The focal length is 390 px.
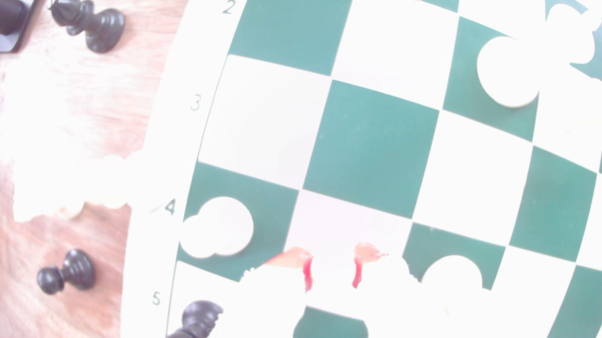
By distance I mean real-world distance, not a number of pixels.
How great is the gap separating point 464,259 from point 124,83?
143mm

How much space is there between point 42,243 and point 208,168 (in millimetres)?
103

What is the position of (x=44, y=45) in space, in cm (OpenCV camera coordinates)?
(-14.1, -6.9, 13.8)

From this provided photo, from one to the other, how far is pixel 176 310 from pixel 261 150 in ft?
0.228

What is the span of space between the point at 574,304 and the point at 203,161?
16.0 cm

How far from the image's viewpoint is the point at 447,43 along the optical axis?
0.398ft

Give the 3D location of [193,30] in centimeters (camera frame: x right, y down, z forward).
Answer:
(-4.6, -5.5, 12.9)

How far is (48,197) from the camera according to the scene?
0.113 metres

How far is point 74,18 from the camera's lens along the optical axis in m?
0.103

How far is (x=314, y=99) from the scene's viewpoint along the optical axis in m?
0.125

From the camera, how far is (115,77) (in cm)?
13.3

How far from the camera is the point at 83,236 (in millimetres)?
135

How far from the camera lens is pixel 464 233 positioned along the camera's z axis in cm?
12.2

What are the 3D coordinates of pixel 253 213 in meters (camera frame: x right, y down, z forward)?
(-0.021, 0.012, 0.128)

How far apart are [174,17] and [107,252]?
0.098 meters

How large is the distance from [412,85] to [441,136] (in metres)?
0.020

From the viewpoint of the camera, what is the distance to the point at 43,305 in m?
0.139

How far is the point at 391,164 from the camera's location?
0.405 feet
